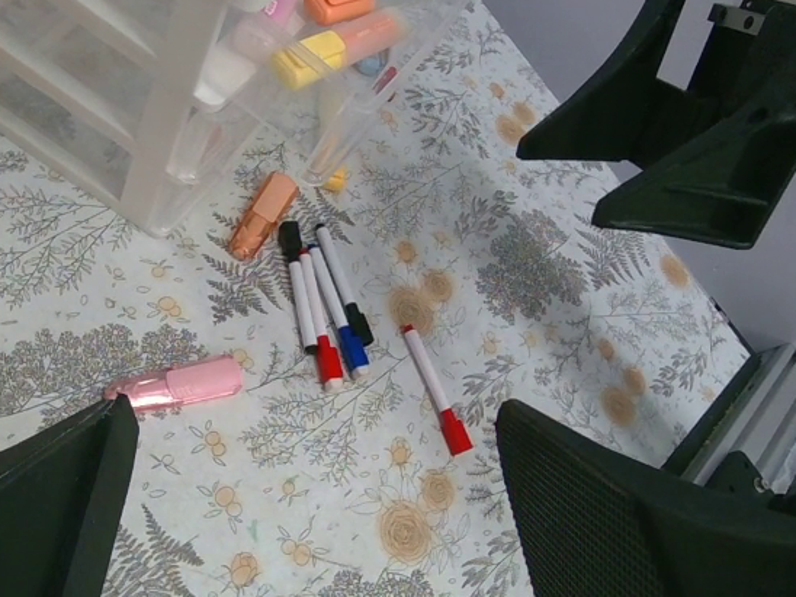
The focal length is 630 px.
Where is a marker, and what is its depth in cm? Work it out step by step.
Location: (456, 437)
Opposite edges: (406, 325), (464, 452)
Apparent size = sqrt((464 - 406)**2 + (452 - 325)**2) = 140 px
True size ~ 10.5 cm
Distance from the camera = focal length * true size / apparent size = 630 * 10.5 / 140 = 47.2 cm
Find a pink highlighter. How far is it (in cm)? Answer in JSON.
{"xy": [201, 382], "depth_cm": 39.4}
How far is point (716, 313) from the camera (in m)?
0.686
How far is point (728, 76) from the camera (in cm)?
33.5
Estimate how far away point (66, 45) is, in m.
0.335
